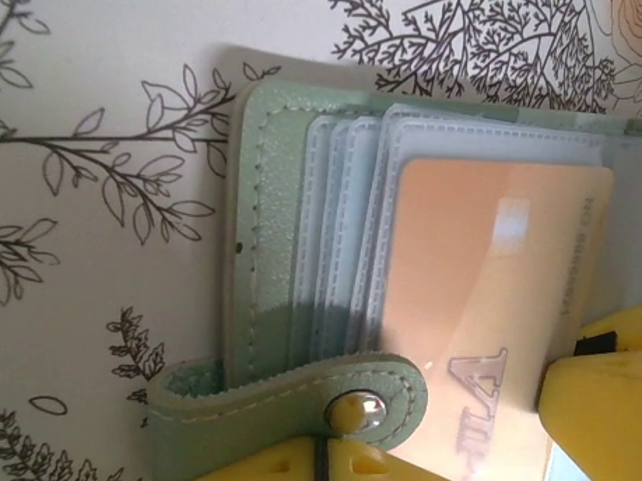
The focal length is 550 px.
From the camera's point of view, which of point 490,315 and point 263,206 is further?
point 490,315

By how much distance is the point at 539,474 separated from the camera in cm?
13.1

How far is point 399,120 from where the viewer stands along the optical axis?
83mm

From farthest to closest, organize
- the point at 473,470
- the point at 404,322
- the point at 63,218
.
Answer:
the point at 473,470 → the point at 404,322 → the point at 63,218

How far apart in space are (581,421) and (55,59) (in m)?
0.109

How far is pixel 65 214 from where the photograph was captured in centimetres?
6.8

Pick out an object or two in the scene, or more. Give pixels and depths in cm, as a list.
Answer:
- metal snap [354,410]: 8.5 cm

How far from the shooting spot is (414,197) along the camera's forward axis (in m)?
0.087

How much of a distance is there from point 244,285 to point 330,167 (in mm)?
21

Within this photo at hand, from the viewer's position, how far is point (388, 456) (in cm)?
8.2

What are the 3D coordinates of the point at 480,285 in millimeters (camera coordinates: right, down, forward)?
(29, 8, 99)

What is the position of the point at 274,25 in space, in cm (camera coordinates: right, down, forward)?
(-0.7, -3.0, 7.8)

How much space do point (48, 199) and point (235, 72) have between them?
0.099 feet

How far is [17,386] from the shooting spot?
6.9 centimetres

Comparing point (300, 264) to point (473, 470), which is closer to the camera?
point (300, 264)

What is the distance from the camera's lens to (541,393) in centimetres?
11.7

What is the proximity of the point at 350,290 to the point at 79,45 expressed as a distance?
51 mm

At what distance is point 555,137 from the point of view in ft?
0.342
